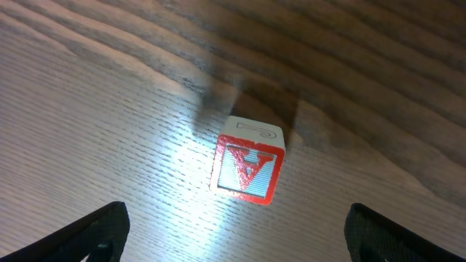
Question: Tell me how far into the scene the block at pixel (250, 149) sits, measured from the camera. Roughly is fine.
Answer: ~10 cm

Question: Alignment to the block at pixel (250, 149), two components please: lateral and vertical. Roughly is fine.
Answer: 1 cm right; 2 cm up

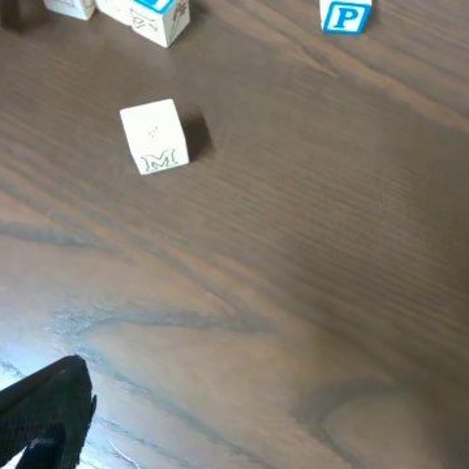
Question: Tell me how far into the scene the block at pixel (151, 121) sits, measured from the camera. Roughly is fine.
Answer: ~24 cm

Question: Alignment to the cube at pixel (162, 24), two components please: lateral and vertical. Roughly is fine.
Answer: 8 cm left; 8 cm up

